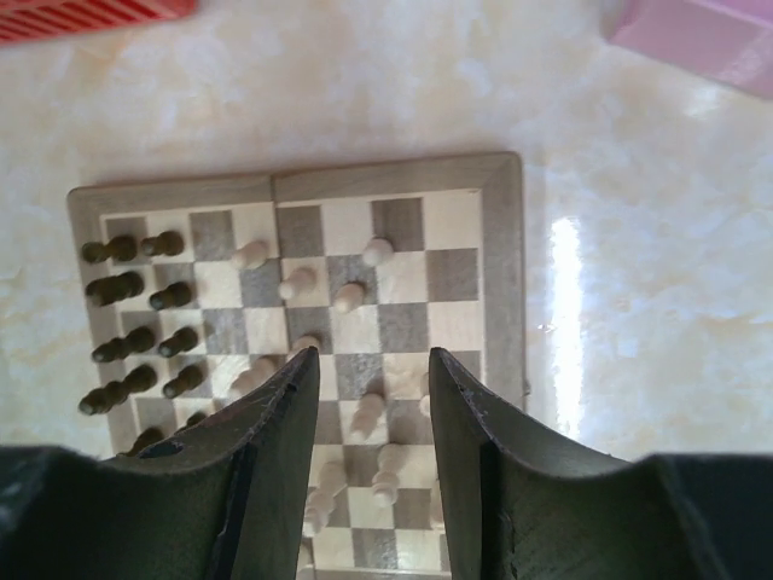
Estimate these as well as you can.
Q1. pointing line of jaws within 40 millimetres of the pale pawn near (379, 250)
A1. No

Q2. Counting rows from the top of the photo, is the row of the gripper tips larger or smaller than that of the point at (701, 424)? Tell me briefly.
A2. The row number is smaller for the gripper tips.

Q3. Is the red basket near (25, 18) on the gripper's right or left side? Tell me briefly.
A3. Left, as far as I can tell.

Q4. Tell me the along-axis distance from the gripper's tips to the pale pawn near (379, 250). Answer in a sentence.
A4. It's 112 millimetres.

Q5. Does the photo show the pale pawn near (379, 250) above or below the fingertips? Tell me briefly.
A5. In the photo, the pale pawn near (379, 250) is above the fingertips.

